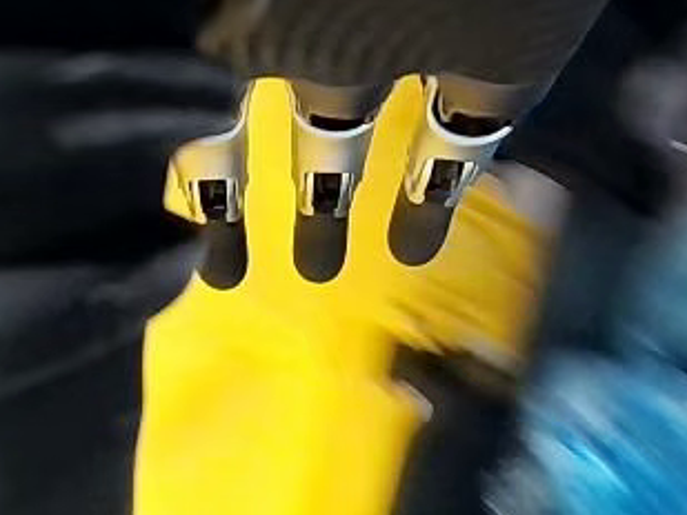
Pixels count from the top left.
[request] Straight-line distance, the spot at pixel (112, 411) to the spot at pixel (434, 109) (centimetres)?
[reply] Taking depth into account, the spot at pixel (112, 411) and the spot at pixel (434, 109) are 9.0cm apart.
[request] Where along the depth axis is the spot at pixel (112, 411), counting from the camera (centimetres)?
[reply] The camera sees the spot at pixel (112, 411) at a depth of 6.3cm.
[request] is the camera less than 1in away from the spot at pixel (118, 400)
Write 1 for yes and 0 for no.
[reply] 0
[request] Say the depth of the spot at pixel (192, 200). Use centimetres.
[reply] The spot at pixel (192, 200) has a depth from the camera of 14.6cm.
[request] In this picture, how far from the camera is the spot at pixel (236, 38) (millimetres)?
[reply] The distance between the lens and the spot at pixel (236, 38) is 67mm.
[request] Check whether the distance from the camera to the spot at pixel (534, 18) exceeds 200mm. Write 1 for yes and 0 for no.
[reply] 0
